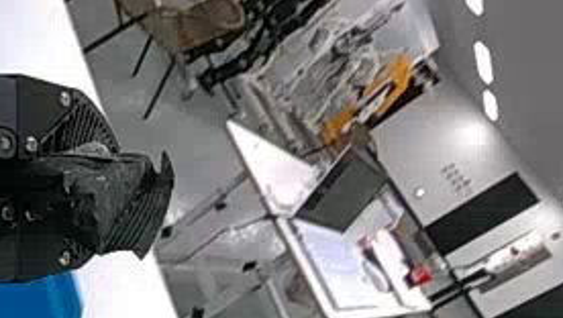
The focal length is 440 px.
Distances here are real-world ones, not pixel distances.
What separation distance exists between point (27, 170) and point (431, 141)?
9.098 meters

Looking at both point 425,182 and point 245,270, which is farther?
point 425,182

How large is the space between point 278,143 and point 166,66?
5.093 ft

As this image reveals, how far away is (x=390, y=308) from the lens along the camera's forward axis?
4.475ft

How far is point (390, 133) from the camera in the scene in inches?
352.29

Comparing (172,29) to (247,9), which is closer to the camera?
(172,29)

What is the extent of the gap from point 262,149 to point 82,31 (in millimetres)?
1724

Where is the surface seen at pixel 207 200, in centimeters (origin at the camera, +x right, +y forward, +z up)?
(-21.7, 127.4, -12.2)

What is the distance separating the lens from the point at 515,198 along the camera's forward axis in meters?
8.280

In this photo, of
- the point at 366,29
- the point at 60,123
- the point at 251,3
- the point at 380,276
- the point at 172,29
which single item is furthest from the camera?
the point at 366,29

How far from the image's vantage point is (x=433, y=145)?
8.719m

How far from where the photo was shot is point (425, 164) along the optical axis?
8.746m

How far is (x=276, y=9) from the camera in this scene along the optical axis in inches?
127.77

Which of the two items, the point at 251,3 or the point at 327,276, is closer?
the point at 327,276

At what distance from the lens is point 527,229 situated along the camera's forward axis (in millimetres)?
8208

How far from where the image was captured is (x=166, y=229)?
51.52 inches

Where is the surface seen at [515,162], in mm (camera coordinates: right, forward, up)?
(4238, 8265, -63)

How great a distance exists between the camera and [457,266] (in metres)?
8.555

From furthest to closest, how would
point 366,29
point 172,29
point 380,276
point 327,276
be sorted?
1. point 366,29
2. point 172,29
3. point 380,276
4. point 327,276

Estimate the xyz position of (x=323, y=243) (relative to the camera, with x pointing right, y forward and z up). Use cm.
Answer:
(10.9, 117.6, -22.5)

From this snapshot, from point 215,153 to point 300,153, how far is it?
1.955 metres

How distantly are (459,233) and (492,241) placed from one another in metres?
0.575

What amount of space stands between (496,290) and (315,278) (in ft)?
28.464
